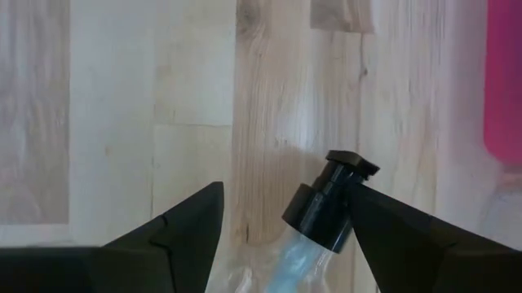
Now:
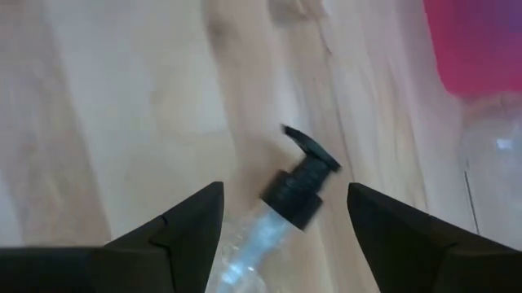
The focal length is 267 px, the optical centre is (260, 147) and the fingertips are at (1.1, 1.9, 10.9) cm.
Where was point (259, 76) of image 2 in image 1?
[281, 78]
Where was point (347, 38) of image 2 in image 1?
[389, 63]
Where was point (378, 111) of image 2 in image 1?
[403, 152]
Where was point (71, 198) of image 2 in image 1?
[38, 160]
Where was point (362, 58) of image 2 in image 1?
[401, 89]
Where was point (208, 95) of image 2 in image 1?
[219, 85]
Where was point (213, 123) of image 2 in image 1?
[218, 118]
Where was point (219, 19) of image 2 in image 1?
[253, 4]
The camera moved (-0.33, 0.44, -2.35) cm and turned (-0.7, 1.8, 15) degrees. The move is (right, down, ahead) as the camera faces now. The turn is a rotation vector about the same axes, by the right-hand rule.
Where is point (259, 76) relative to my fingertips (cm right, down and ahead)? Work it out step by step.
Same point in image 1: (281, 78)
Lens distortion: small
Corrected for the turn = (281, 78) rotated by (0.7, -1.8, -15) degrees = (254, 73)
Disparity in x = 254 - 259 = -5 px, too small to triangulate
Depth ~ 18.8 cm
Right of the camera = (x - centre x) * depth / focal length = (259 - 260) * 18.8 / 267 = -0.1 cm
Down from the camera = (y - centre y) * depth / focal length = (76 - 147) * 18.8 / 267 = -5.0 cm
Offset = (right, down, depth) - fingertips = (-0.1, -5.0, 18.8) - (1.1, 1.9, 10.9) = (-1.2, -6.9, 7.9) cm
Between the fingers? no
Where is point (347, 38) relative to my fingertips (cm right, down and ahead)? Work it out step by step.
Same point in image 1: (389, 63)
Lens distortion: small
Corrected for the turn = (389, 63) rotated by (0.7, -1.8, -15) degrees = (353, 31)
Disparity in y = 31 - 38 = -7 px, too small to triangulate
Depth ~ 19.8 cm
Right of the camera = (x - centre x) * depth / focal length = (347 - 260) * 19.8 / 267 = 6.5 cm
Down from the camera = (y - centre y) * depth / focal length = (38 - 147) * 19.8 / 267 = -8.1 cm
Offset = (right, down, depth) - fingertips = (6.5, -8.1, 19.8) - (1.1, 1.9, 10.9) = (5.4, -10.0, 8.9) cm
Between the fingers? no
